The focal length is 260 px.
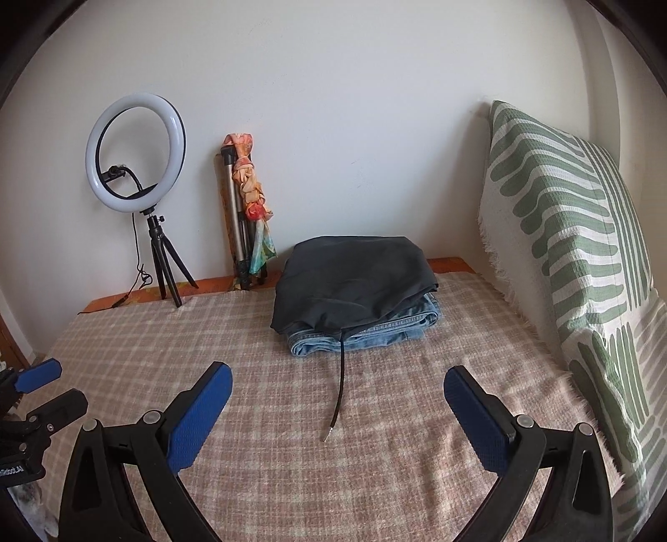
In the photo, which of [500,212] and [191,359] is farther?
[500,212]

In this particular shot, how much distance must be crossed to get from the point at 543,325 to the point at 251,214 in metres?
0.584

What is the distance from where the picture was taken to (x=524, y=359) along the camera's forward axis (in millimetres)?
311

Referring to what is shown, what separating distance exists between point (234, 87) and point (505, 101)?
622 millimetres

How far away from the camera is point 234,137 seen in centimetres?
39.3

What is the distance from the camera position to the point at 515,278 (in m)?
0.413

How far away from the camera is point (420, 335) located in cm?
37.2

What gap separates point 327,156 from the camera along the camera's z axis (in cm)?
47.3

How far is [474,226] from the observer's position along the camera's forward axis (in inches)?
22.85

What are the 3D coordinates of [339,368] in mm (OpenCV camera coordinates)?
(4, 110, 342)

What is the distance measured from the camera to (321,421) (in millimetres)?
273

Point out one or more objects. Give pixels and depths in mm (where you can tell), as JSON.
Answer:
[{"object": "green-striped pillow", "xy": [562, 229]}, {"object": "patterned scarf", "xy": [257, 211], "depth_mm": 448}, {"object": "black drawstring", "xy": [339, 397], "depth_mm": 298}, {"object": "tripod", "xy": [156, 229], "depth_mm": 433}]

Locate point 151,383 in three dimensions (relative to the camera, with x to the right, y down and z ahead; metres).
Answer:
(-0.293, 0.151, 0.309)

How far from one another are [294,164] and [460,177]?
0.377 metres

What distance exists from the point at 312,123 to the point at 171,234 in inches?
16.26

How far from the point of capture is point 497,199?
1.408 ft

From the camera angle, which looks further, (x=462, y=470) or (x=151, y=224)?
(x=151, y=224)

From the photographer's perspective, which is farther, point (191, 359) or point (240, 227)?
point (240, 227)
